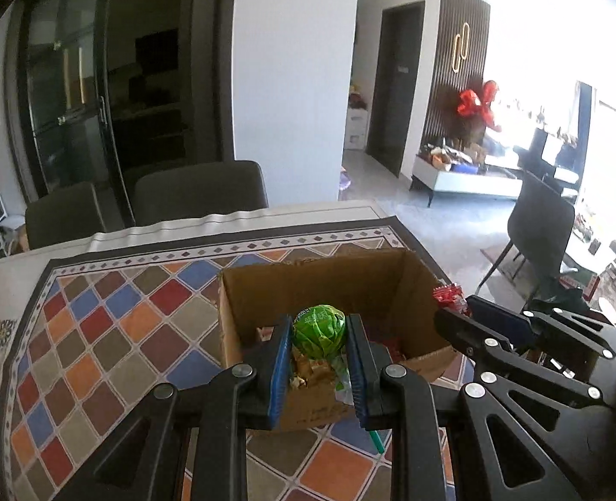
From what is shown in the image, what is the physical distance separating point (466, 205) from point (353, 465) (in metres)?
2.836

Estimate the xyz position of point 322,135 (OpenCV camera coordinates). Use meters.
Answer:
(0.075, -0.622, 1.340)

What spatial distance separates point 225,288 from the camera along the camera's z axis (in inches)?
10.92

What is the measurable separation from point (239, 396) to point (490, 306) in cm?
14.6

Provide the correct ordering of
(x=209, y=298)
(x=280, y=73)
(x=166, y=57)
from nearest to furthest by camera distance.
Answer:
1. (x=209, y=298)
2. (x=280, y=73)
3. (x=166, y=57)

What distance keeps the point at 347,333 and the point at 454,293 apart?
85 millimetres

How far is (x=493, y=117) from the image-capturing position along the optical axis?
1.836 metres

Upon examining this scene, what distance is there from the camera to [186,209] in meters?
0.641

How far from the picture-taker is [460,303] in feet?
0.463

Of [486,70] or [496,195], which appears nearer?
[486,70]

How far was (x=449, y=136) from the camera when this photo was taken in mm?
2246

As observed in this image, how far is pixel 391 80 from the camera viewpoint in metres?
2.755

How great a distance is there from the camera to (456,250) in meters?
1.815

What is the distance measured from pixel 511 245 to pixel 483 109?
1.603 meters

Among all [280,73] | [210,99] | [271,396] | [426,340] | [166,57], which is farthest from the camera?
[166,57]

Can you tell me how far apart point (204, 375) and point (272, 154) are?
1227 millimetres

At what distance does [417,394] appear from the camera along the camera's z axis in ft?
0.207

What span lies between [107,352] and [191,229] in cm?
35.8

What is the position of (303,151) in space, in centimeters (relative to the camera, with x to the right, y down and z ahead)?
(-2.6, -53.9, 137.0)

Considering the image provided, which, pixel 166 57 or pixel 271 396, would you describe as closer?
pixel 271 396

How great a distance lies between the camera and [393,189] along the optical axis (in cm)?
256.6

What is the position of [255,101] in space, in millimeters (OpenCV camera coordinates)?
(-265, -730, 1132)

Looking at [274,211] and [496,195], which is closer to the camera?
[274,211]
